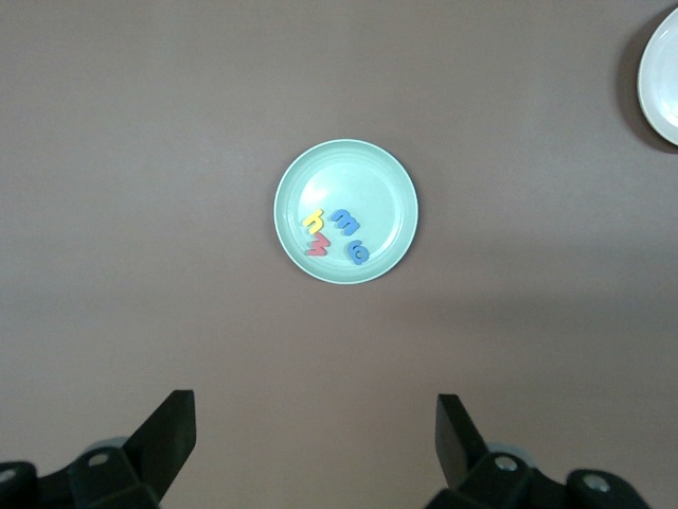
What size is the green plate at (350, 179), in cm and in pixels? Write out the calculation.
True size ≈ 19.9 cm
Edge pixels: (346, 139), (346, 283)
Size in the image = 283 − 139 = 144 px
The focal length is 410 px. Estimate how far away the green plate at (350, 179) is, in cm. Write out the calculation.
Distance from the camera = focal length × true size ÷ size in the image = 410 × 19.9 ÷ 144 = 56.7 cm
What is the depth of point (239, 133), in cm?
58.5
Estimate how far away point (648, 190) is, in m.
0.574
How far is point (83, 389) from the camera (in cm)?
64.4
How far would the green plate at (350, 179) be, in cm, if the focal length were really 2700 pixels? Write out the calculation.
Distance from the camera = focal length × true size ÷ size in the image = 2700 × 19.9 ÷ 144 = 373.1 cm
